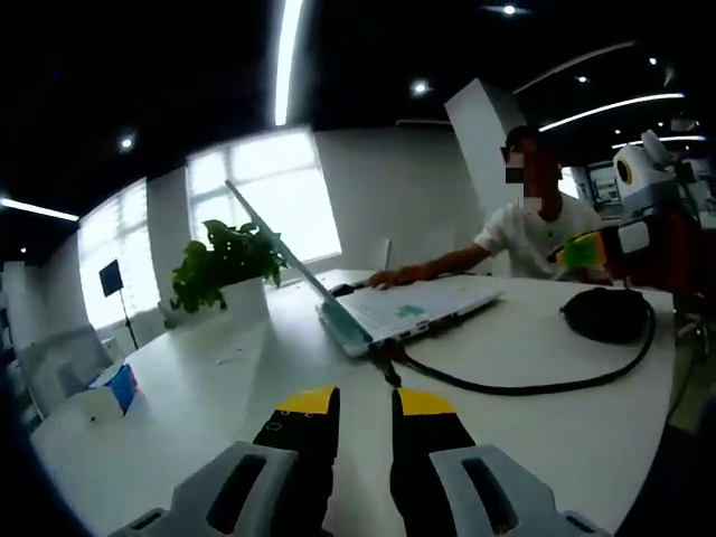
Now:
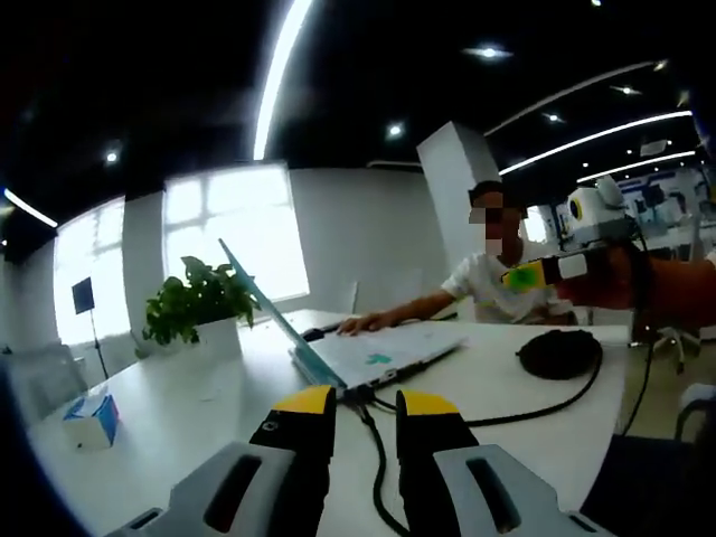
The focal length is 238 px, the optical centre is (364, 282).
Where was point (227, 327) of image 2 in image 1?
[253, 287]
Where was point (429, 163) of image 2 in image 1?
[458, 121]
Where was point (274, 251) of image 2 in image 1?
[304, 213]
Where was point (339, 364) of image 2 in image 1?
[367, 317]
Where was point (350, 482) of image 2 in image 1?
[366, 456]
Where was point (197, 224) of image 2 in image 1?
[223, 193]
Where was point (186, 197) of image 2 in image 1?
[210, 168]
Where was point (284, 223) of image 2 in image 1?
[313, 185]
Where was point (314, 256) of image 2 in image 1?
[345, 216]
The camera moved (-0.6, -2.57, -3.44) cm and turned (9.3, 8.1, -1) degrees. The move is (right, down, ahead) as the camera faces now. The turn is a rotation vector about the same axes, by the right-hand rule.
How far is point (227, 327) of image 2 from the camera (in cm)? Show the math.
Match in image 1: (253, 287)
Lens distortion: too large to triangulate
Depth ≈ 66.7 cm
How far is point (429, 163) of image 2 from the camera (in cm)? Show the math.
Match in image 1: (458, 121)
Lens distortion: too large to triangulate
Depth ≈ 252.0 cm
